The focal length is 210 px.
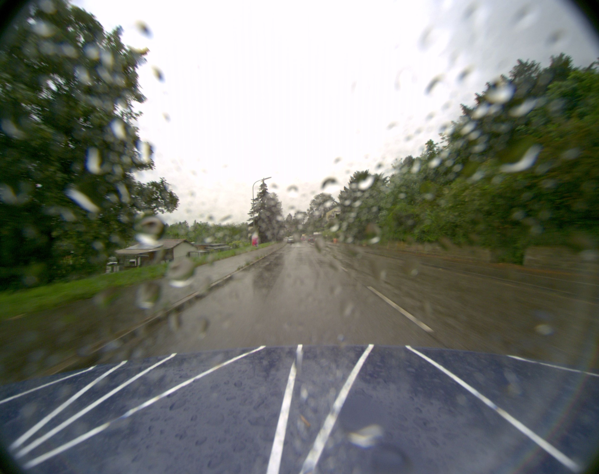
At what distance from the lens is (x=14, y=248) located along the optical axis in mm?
8044

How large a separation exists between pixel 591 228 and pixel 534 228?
168 centimetres

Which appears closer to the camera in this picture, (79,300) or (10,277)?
(79,300)

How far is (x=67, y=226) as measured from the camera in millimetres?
6889

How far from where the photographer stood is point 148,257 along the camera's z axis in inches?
753

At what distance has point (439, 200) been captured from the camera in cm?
1493

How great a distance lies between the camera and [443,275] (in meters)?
8.82

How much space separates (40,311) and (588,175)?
46.6 feet

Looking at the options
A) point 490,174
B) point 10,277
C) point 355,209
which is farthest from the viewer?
point 355,209

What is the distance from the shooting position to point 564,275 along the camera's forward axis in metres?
7.38

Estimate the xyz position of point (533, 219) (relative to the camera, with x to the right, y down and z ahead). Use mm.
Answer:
(9144, -773, 8243)

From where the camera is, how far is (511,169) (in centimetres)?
969

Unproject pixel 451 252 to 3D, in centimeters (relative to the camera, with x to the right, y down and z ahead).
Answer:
(932, 79, 1302)

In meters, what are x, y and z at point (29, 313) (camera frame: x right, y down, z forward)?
(-5.22, 1.42, 4.05)

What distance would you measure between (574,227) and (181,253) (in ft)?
93.9

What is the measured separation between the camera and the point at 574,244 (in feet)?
23.2

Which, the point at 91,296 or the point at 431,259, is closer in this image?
the point at 91,296

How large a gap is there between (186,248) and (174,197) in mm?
13603

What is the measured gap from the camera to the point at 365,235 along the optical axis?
34.4 m

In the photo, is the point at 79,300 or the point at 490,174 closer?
the point at 79,300

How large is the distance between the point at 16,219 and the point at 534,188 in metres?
16.8

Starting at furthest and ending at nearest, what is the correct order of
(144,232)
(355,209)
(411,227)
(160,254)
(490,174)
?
(355,209) → (160,254) → (411,227) → (144,232) → (490,174)

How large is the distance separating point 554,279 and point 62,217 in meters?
16.0
